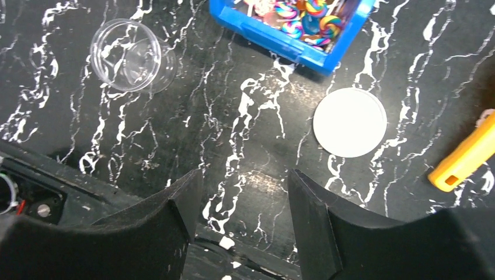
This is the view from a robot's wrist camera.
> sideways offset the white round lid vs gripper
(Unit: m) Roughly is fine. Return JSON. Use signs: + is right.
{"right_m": 0.13}
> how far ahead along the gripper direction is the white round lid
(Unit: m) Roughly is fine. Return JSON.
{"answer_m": 0.14}
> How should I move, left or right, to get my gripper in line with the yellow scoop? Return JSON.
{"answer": "right"}
